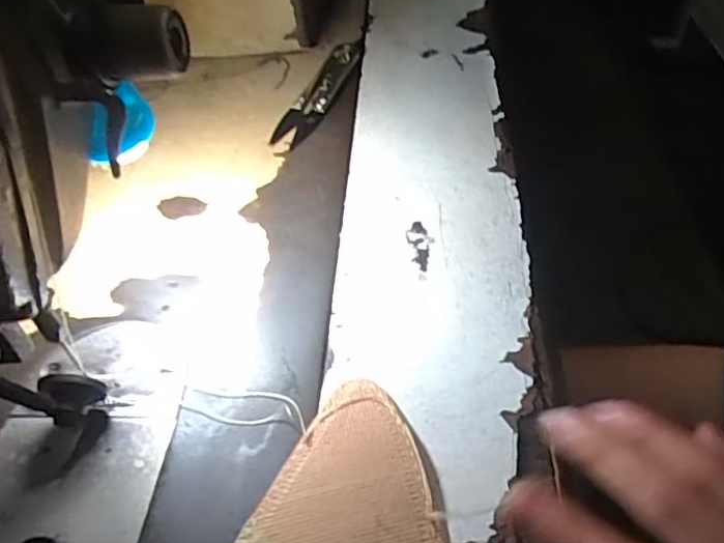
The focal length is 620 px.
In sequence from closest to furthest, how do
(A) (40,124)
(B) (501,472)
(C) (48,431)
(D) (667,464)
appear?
1. (A) (40,124)
2. (D) (667,464)
3. (B) (501,472)
4. (C) (48,431)

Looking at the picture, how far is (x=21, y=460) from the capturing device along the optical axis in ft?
0.725

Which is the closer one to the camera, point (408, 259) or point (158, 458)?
point (158, 458)

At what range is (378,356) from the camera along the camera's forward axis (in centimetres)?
23.8

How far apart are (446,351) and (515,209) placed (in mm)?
87

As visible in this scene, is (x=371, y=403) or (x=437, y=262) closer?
(x=371, y=403)

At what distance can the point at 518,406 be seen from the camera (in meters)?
0.219

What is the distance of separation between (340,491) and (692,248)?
1784 mm

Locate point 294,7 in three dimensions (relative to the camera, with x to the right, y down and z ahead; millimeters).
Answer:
(-42, -166, 387)

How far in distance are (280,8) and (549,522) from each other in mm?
337

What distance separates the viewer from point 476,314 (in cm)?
24.9

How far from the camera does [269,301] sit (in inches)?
10.45

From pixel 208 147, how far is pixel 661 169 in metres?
1.728

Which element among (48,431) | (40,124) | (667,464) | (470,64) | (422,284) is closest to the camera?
(40,124)

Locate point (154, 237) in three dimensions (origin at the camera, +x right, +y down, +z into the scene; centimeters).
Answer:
(-9.9, -1.6, 30.0)

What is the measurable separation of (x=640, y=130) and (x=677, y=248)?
35.0 cm

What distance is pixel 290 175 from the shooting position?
32.0cm

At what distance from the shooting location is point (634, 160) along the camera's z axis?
1772 millimetres

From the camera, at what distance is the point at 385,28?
0.412 metres

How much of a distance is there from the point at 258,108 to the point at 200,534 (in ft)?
0.806

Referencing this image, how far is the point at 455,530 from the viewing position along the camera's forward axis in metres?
0.190

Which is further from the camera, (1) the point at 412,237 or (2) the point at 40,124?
(1) the point at 412,237

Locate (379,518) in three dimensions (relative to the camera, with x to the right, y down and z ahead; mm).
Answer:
(6, 75, 193)
